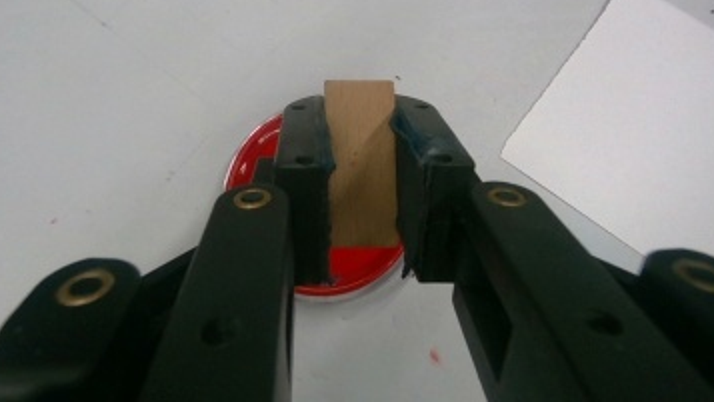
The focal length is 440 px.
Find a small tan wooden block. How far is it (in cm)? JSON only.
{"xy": [359, 99], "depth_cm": 10.3}
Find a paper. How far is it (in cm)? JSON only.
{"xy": [633, 139], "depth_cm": 18.1}
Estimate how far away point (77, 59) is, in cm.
20.9
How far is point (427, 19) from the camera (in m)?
0.203
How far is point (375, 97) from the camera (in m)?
0.103
